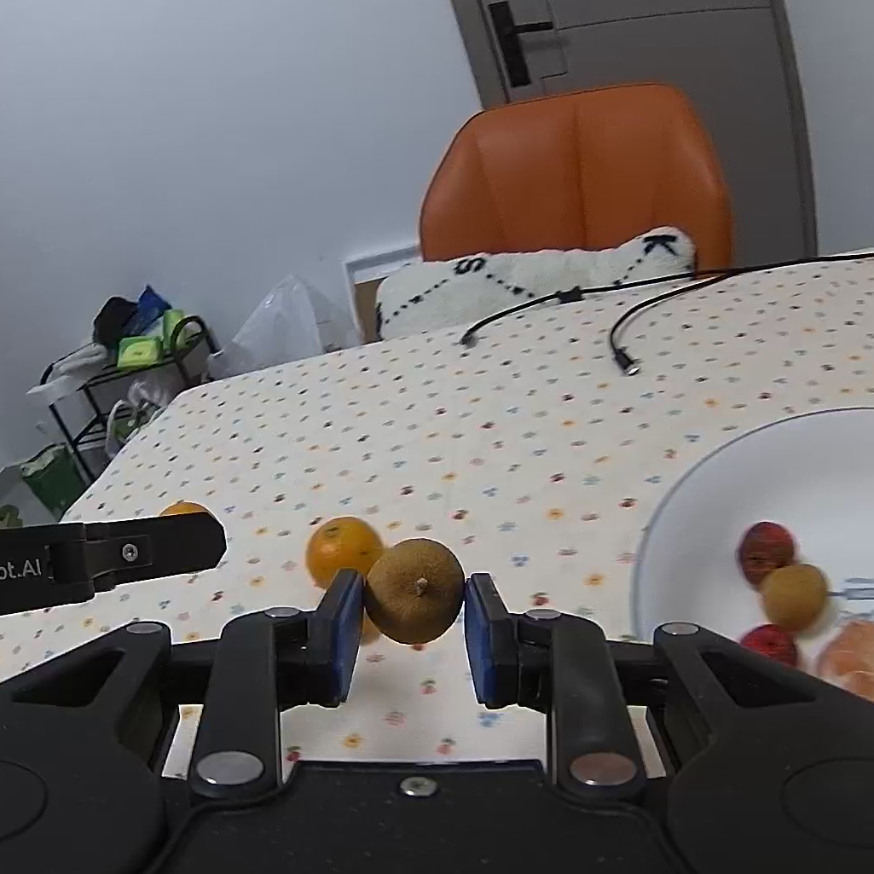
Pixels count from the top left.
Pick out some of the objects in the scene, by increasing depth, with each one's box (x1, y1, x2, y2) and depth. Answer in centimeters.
- small orange fruit: [304, 517, 385, 588], 29.7 cm
- orange leather chair: [420, 84, 732, 270], 84.5 cm
- white patterned cushion: [377, 228, 694, 339], 90.3 cm
- clear plastic bag: [209, 275, 360, 379], 166.3 cm
- black metal cart: [41, 315, 218, 483], 215.2 cm

